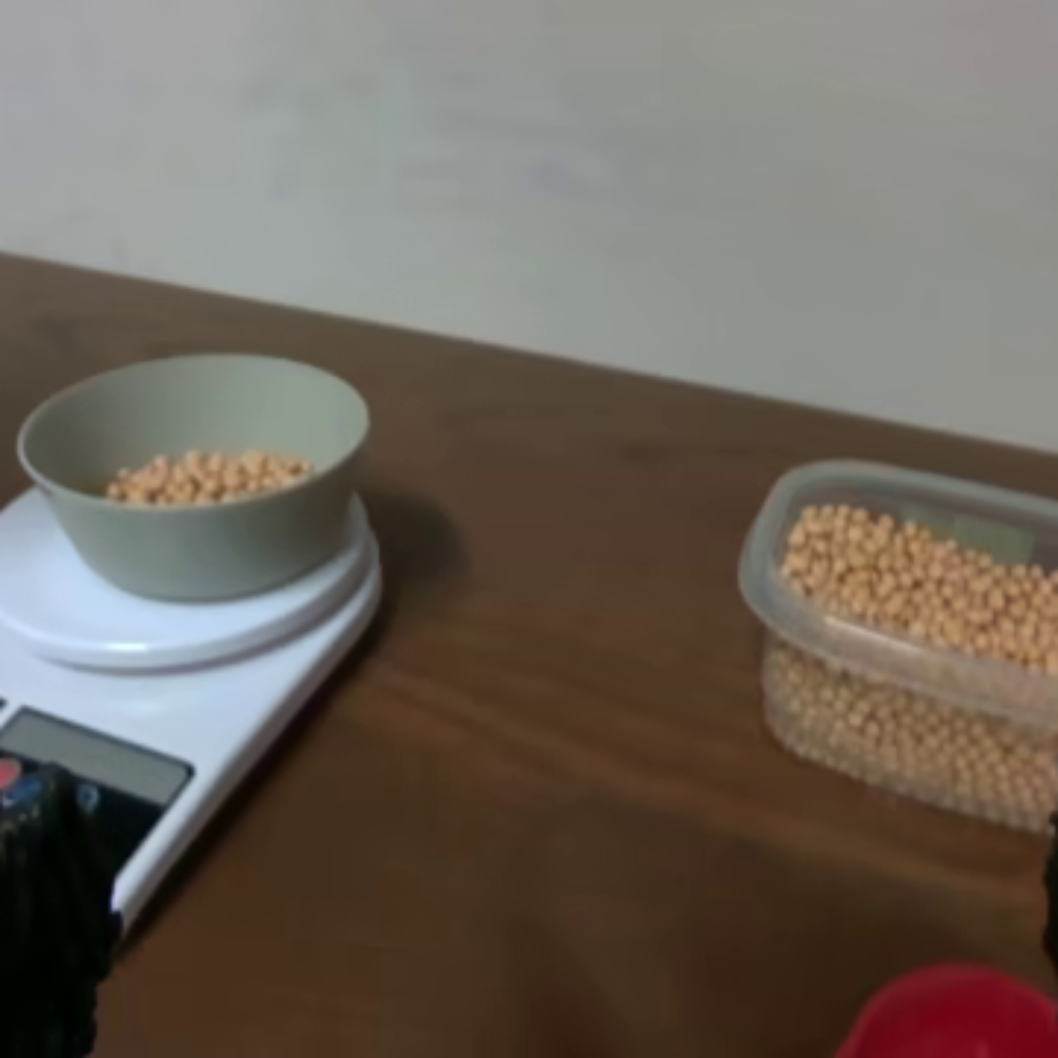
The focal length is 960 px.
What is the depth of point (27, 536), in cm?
36.9
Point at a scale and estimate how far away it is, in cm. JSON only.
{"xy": [22, 671], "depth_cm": 32.8}
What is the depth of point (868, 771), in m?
0.318
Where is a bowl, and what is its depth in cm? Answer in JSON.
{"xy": [218, 401], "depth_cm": 39.4}
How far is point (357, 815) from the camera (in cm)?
31.1
